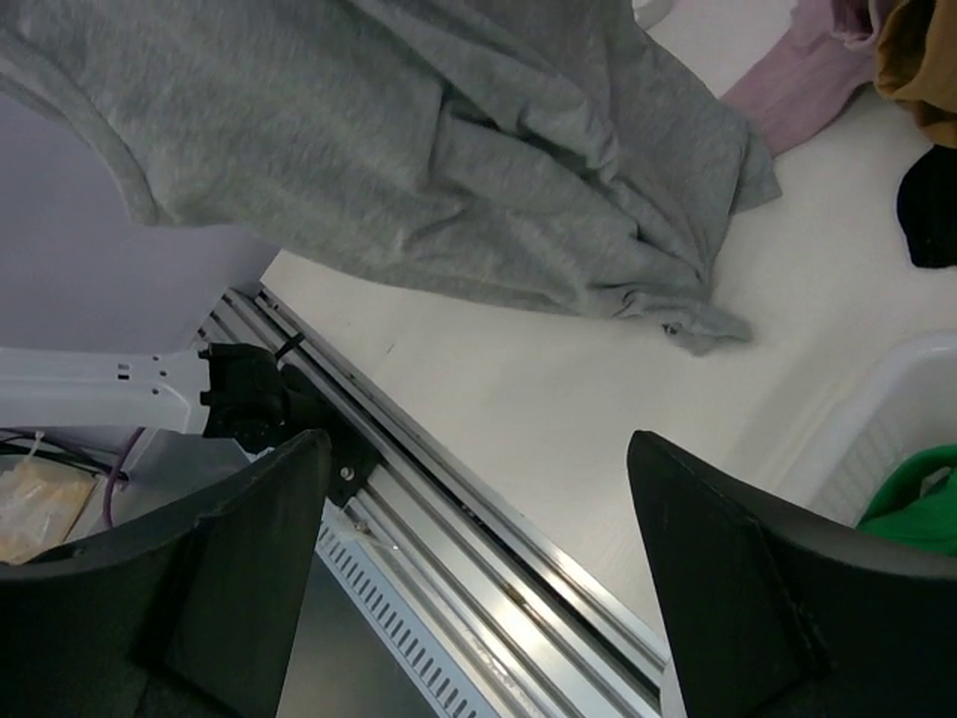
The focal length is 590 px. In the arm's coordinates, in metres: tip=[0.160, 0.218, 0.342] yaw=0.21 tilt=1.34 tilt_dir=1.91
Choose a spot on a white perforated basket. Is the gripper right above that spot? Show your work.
White perforated basket: pixel (899, 415)
Where the gripper would land: (717, 562)
Gap right in the image ≈ 0.121 m
Gap up in the image ≈ 0.062 m
Image right, in the arm's axes = (cos(yaw), sin(yaw)) = (cos(0.21), sin(0.21)) = (0.978, 0.208)
Image up, in the arm's axes = (-sin(yaw), cos(yaw)) = (-0.208, 0.978)
Move = gap right × image right + gap up × image up = 0.121 × (0.978, 0.208) + 0.062 × (-0.208, 0.978) = (0.105, 0.086) m
Goal = tip + move = (0.160, 0.218) + (0.105, 0.086) = (0.265, 0.304) m
Distance to move = √(0.105² + 0.086²) = 0.136 m
Lined up (within 0.02 m)? 0.136 ≥ 0.02, so no
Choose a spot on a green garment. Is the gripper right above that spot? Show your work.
Green garment: pixel (915, 516)
Where the gripper would land: (717, 562)
Gap right in the image ≈ 0.117 m
Gap up in the image ≈ 0.012 m
Image right, in the arm's axes = (cos(yaw), sin(yaw)) = (cos(0.21), sin(0.21)) = (0.978, 0.208)
Image up, in the arm's axes = (-sin(yaw), cos(yaw)) = (-0.208, 0.978)
Move = gap right × image right + gap up × image up = 0.117 × (0.978, 0.208) + 0.012 × (-0.208, 0.978) = (0.112, 0.036) m
Goal = tip + move = (0.160, 0.218) + (0.112, 0.036) = (0.272, 0.254) m
Distance to move = √(0.112² + 0.036²) = 0.118 m
Lined up (within 0.02 m)? 0.118 ≥ 0.02, so no
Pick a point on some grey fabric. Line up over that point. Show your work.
Grey fabric: pixel (506, 153)
Where the gripper would land: (717, 562)
Gap right in the image ≈ -0.049 m
Gap up in the image ≈ 0.224 m
Image right, in the arm's axes = (cos(yaw), sin(yaw)) = (cos(0.21), sin(0.21)) = (0.978, 0.208)
Image up, in the arm's axes = (-sin(yaw), cos(yaw)) = (-0.208, 0.978)
Move = gap right × image right + gap up × image up = -0.049 × (0.978, 0.208) + 0.224 × (-0.208, 0.978) = (-0.095, 0.209) m
Goal = tip + move = (0.160, 0.218) + (-0.095, 0.209) = (0.065, 0.427) m
Distance to move = √((-0.095)² + 0.209²) = 0.230 m
Lined up before moving (within 0.02 m)? 0.230 ≥ 0.02, so no
